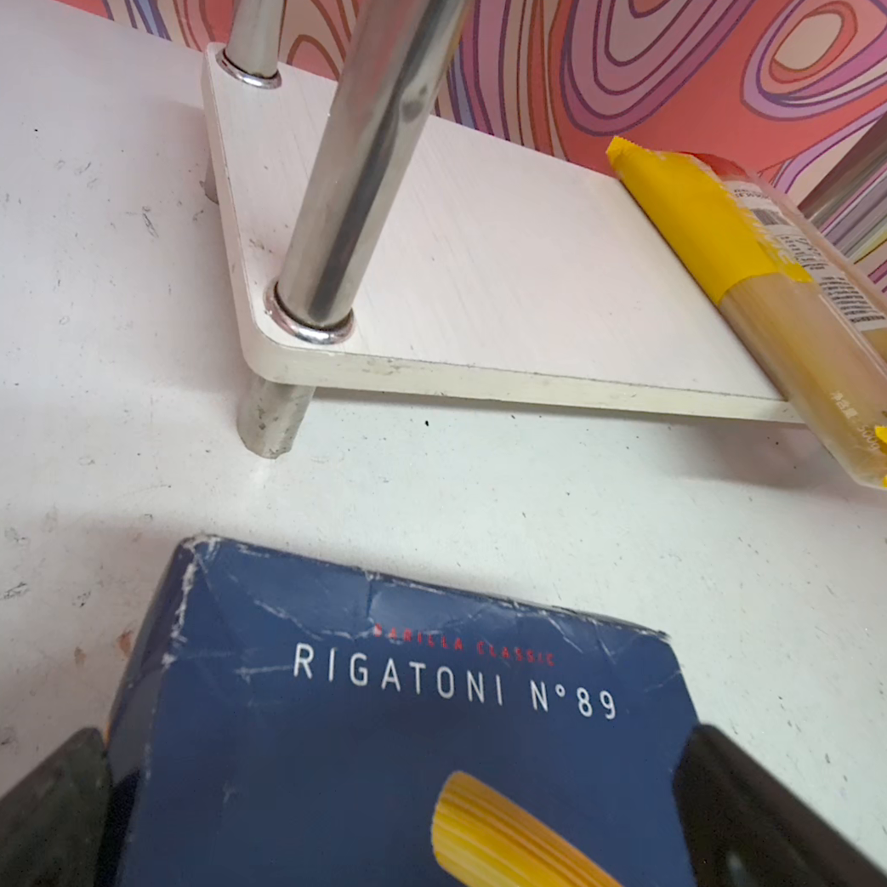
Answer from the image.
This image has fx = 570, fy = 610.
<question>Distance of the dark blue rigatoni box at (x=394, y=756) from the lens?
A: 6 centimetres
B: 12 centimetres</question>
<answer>B</answer>
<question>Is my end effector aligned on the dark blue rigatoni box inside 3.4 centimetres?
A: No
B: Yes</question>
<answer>B</answer>
